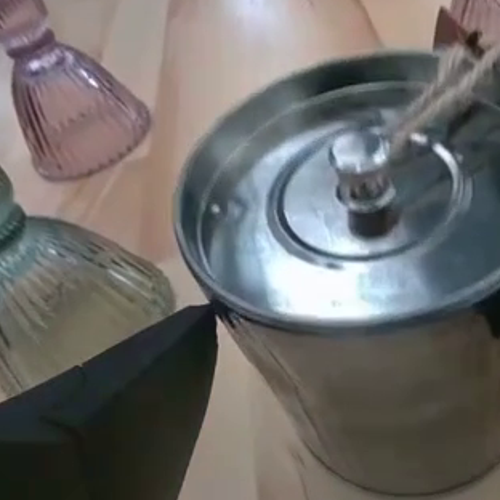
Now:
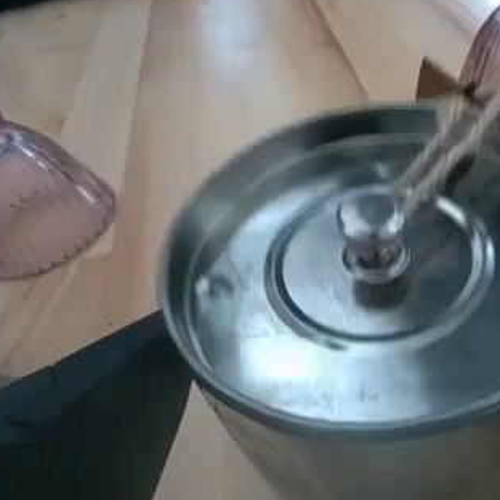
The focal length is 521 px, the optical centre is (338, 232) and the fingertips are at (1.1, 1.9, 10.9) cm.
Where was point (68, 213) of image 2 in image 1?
[112, 124]
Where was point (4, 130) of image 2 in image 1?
[57, 50]
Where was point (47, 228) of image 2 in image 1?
[95, 136]
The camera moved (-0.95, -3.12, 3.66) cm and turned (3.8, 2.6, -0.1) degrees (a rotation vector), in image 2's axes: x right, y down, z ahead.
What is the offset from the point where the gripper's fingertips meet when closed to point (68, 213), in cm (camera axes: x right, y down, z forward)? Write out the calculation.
Same point in image 1: (112, 124)
Lens distortion: small
Without the rotation = (112, 124) rotated by (-3.8, -2.6, 0.1) degrees = (86, 157)
Disparity in y = 157 - 213 = -56 px
Pixels from centre = 157 - 232 = -75 px
Depth = (focal length * move down - pixels from centre * move ahead) / disparity = (521 * (-3.12) - (-75) * 3.66) / (-56) = (-1625.52 - (-274.5)) / (-56) = -1351.02 / (-56) = 24.1 cm
Right of the camera = (x - centre x) * depth / focal length = (68 - 338) * 24.1 / 521 = -12.5 cm
Down from the camera = (y - centre y) * depth / focal length = (213 - 232) * 24.1 / 521 = -0.9 cm
From the fingertips = (right, down, depth) - fingertips = (-12.5, -0.9, 24.1) - (1.1, 1.9, 10.9) = (-13.6, -2.8, 13.2) cm
Between the fingers? no
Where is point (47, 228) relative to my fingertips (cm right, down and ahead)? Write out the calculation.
Same point in image 1: (95, 136)
Lens distortion: small
Without the rotation = (95, 136) rotated by (-3.8, -2.6, 0.1) degrees = (68, 169)
Disparity in y = 169 - 228 = -59 px
Pixels from centre = 169 - 232 = -63 px
Depth = (focal length * move down - pixels from centre * move ahead) / disparity = (521 * (-3.12) - (-63) * 3.66) / (-59) = (-1625.52 - (-230.58)) / (-59) = -1394.94 / (-59) = 23.6 cm
Right of the camera ~ -13.3 cm
Down from the camera ~ -0.2 cm
From the fingertips = (right, down, depth) - fingertips = (-13.3, -0.2, 23.6) - (1.1, 1.9, 10.9) = (-14.4, -2.1, 12.7) cm
Between the fingers? no
